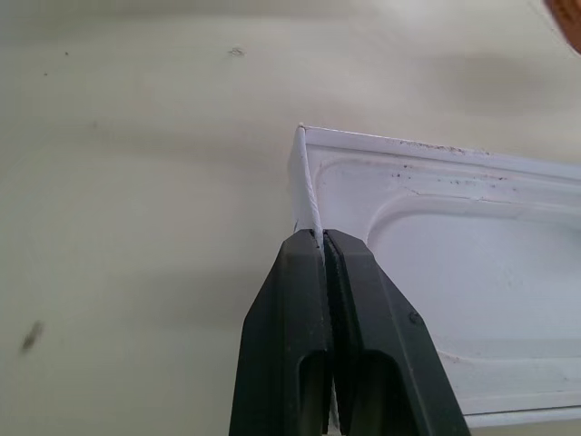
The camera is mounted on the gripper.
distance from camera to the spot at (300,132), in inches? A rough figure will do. 5
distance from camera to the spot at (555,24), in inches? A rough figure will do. 12
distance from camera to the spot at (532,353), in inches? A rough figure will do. 4
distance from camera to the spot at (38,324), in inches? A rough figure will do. 4
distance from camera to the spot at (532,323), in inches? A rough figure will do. 4
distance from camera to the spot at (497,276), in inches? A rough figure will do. 5
